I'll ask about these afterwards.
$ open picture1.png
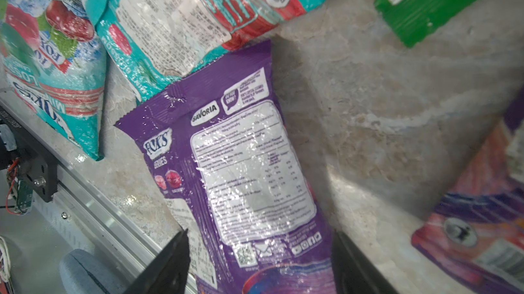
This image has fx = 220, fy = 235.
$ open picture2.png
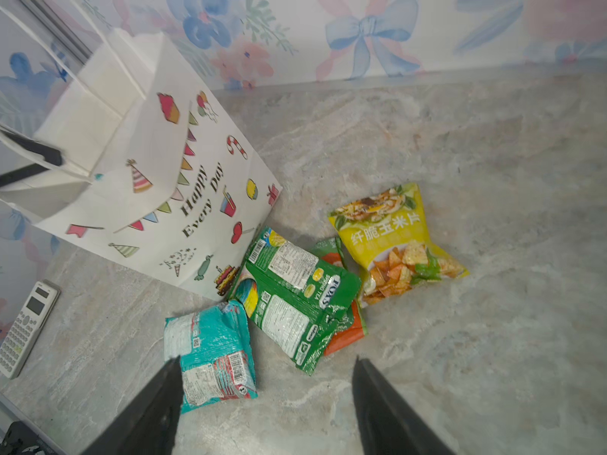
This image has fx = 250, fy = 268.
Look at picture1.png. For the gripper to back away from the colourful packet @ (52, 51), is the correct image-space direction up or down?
down
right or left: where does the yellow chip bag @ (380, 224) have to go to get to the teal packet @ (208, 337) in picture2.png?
left
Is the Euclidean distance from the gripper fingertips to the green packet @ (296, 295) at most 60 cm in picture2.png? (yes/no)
yes
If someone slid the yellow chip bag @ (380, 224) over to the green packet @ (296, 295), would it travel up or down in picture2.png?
down
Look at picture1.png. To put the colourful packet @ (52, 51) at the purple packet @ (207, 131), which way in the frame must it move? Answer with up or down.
down
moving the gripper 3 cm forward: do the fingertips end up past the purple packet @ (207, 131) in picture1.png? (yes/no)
no
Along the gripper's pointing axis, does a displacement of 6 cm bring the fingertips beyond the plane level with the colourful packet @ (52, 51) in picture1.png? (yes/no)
no
